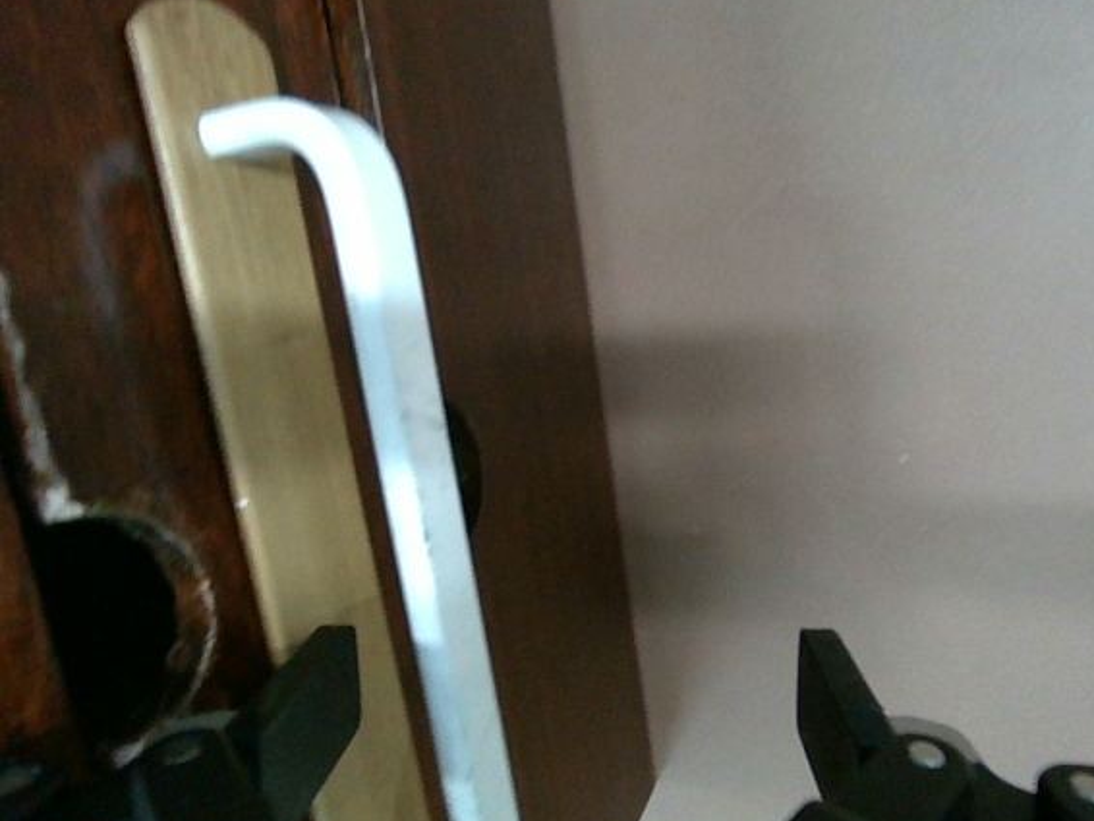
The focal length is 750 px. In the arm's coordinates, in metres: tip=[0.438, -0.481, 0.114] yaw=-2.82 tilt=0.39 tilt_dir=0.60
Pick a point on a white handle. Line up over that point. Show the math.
White handle: at (350, 161)
Where the gripper would land: (718, 495)
Gap right in the picture ≈ -0.023 m
Gap up in the picture ≈ 0.106 m
Picture right, in the arm's axes = (cos(yaw), sin(yaw)) = (cos(-2.82), sin(-2.82)) = (-0.949, -0.316)
Picture up, in the arm's axes = (-sin(yaw), cos(yaw)) = (0.316, -0.949)
Move = gap right * picture right + gap up * picture up = -0.023 * (-0.949, -0.316) + 0.106 * (0.316, -0.949) = (0.055, -0.093) m
Goal = tip + move = (0.438, -0.481) + (0.055, -0.093) = (0.493, -0.574) m
Distance to move = sqrt(0.055^2 + (-0.093)^2) = 0.108 m
Lined up before the move (within 0.02 m)? 0.108 >= 0.02, so no
